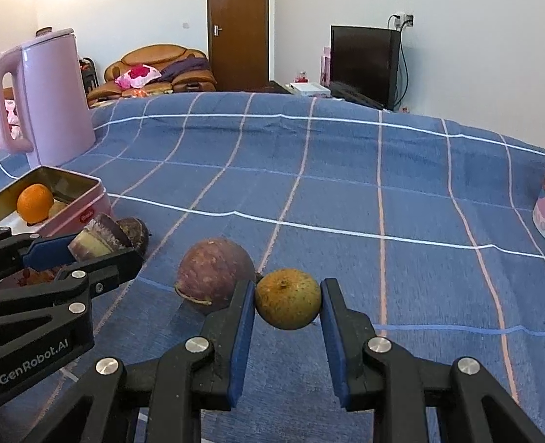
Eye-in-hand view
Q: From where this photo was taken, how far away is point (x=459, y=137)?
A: Around 0.312 metres.
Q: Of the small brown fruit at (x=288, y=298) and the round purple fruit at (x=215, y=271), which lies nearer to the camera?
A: The small brown fruit.
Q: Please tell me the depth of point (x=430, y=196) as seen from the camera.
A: Around 0.298 metres.
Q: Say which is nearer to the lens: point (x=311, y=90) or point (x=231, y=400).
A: Point (x=231, y=400).
